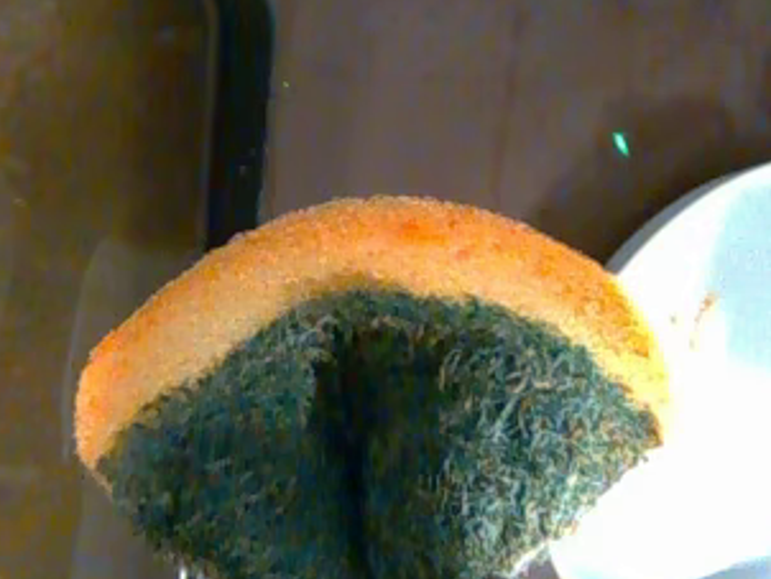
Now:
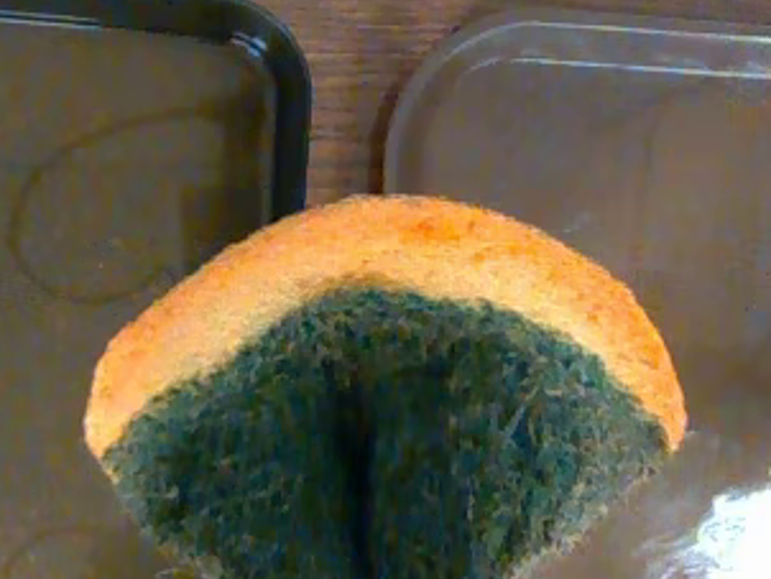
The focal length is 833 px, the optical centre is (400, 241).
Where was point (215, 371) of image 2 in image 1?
moved
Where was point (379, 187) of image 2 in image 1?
[332, 137]
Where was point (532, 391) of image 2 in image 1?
moved
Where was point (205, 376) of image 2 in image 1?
moved
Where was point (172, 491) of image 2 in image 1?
on the gripper
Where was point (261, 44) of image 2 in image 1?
out of view
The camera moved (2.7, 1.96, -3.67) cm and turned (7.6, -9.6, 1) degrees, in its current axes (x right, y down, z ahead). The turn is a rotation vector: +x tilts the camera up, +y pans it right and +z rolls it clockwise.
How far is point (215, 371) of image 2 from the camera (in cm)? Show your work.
In image 1: it moved, so can't triangulate
Depth ≈ 7.7 cm
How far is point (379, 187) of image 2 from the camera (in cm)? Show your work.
In image 1: (332, 137)
Lens distortion: small
With the camera's turn undone = (332, 137) rotated by (-7.6, 9.6, -1) degrees = (471, 248)
Shift in x = 471 - 379 = 92 px
Pixels from centre = 471 - 400 = 71 px
Depth = (focal length × move right - pixels from centre × move ahead) / shift = (833 × 2.7 - 71 × (-3.67)) / 92 = (2249.1 - (-260.57)) / 92 = 2509.67 / 92 = 27.3 cm
